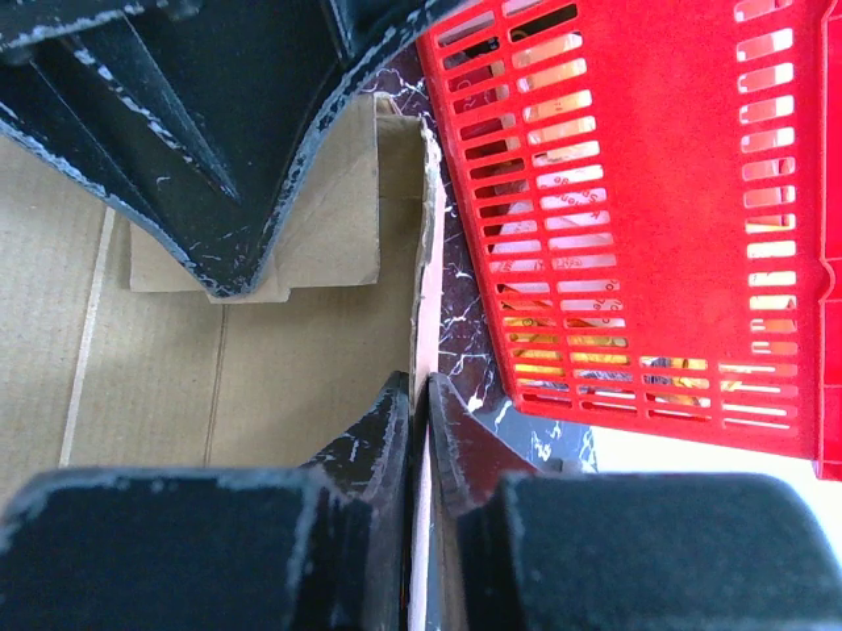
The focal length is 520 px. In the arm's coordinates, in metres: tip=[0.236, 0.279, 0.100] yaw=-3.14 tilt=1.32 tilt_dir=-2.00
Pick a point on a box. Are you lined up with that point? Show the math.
Box: at (658, 197)
Where the gripper would land if it went straight down: (271, 396)
Offset right in the picture ~ 0.192 m
Offset up in the picture ~ 0.126 m
Picture right, in the arm's axes = (cos(yaw), sin(yaw)) = (cos(-3.14), sin(-3.14)) = (-1.000, -0.002)
Picture up, in the arm's axes = (-sin(yaw), cos(yaw)) = (0.002, -1.000)
Move = offset right * picture right + offset up * picture up = 0.192 * (-1.000, -0.002) + 0.126 * (0.002, -1.000) = (-0.192, -0.126) m
New position = tip + move = (0.236, 0.279) + (-0.192, -0.126) = (0.044, 0.153) m
Length of the move = sqrt((-0.192)**2 + (-0.126)**2) = 0.230 m
Lined up (within 0.02 m)? 0.230 >= 0.02, so no
